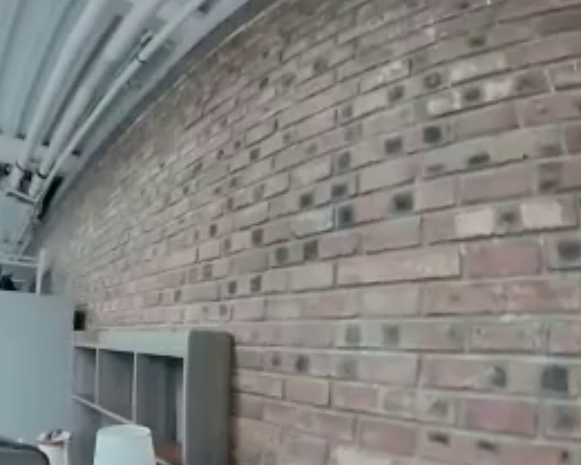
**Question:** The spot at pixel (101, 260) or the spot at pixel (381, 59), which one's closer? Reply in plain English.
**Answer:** Of the spot at pixel (381, 59) and the spot at pixel (101, 260), the shallower in depth is the spot at pixel (381, 59).

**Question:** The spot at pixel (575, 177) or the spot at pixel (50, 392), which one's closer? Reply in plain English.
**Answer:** Of the spot at pixel (50, 392) and the spot at pixel (575, 177), the shallower in depth is the spot at pixel (575, 177).

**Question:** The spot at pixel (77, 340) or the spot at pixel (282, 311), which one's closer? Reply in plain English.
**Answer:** Of the spot at pixel (282, 311) and the spot at pixel (77, 340), the shallower in depth is the spot at pixel (282, 311).

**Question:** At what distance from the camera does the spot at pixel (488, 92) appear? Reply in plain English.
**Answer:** As far as I can tell, the spot at pixel (488, 92) is 56.0 centimetres from the camera.

